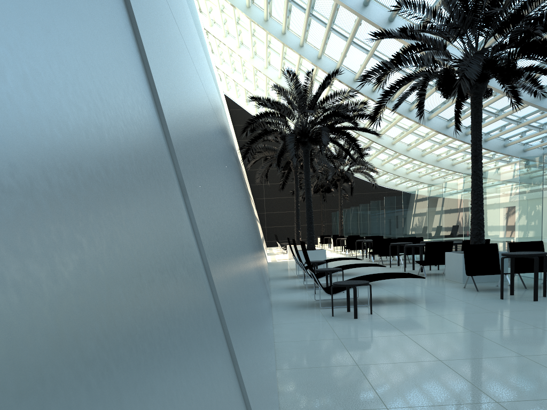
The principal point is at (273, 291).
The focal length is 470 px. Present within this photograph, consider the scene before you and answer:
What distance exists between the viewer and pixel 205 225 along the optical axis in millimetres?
2174

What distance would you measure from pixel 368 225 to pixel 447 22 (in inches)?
741

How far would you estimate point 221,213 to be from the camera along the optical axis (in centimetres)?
329

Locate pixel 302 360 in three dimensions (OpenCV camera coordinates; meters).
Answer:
(0.30, 0.72, 4.85)

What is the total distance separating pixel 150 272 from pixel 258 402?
139cm

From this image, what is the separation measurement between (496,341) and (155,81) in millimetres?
4692

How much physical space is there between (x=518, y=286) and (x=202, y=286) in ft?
30.0

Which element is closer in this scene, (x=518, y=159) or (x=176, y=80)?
(x=176, y=80)

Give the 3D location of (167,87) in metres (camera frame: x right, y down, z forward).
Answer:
(-0.50, -0.96, 2.20)

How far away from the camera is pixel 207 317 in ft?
5.47

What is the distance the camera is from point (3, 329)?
472mm

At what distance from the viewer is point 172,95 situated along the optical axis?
2299mm

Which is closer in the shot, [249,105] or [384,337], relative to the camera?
[384,337]

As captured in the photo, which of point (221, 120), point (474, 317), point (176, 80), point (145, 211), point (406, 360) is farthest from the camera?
point (221, 120)

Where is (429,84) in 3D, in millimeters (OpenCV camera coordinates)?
(6191, -8208, 18455)

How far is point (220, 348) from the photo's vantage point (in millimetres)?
1755

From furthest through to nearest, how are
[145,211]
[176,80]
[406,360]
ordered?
[406,360] > [176,80] > [145,211]

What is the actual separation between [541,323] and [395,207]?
1595 cm

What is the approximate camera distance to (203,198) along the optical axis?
240cm

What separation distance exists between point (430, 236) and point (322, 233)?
22110mm

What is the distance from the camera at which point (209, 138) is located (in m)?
4.25

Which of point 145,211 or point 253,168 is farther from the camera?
point 253,168

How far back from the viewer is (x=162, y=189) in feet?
4.92
